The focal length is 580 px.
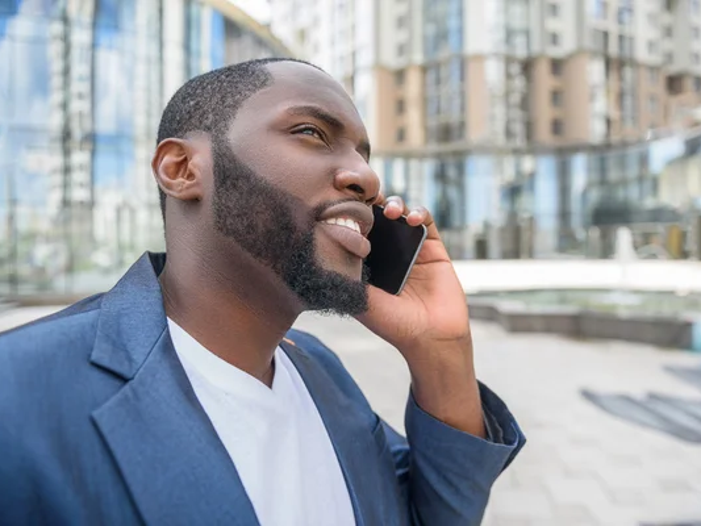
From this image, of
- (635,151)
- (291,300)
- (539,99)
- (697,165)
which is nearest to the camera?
(291,300)

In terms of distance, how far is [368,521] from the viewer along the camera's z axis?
47.7 inches

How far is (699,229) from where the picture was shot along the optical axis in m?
32.6

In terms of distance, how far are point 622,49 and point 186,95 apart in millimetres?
55205

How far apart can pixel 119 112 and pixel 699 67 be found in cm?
5471

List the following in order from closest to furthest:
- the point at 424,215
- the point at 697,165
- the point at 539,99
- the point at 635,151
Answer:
the point at 424,215 → the point at 697,165 → the point at 635,151 → the point at 539,99

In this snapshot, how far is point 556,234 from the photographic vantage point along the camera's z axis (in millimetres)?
41435

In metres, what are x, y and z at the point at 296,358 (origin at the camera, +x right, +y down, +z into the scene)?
(-0.13, 0.23, 1.40)

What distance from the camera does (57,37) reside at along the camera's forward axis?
1707 centimetres

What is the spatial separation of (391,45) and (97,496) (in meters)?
49.1

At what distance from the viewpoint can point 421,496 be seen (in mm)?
1423

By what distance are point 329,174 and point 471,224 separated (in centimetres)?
4083

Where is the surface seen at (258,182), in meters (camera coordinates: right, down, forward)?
(-0.18, -0.16, 1.14)

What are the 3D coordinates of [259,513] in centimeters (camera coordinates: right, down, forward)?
(-16, 43, 100)

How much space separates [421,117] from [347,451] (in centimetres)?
4657

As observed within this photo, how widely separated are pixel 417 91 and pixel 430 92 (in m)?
1.04

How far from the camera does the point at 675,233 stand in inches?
1408

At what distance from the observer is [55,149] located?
17.2 m

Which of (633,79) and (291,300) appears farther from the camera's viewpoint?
(633,79)

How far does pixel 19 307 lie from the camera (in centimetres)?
1554

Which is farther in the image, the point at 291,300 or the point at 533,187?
the point at 533,187

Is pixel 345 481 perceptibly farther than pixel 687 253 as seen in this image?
No

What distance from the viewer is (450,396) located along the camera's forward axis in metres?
1.39
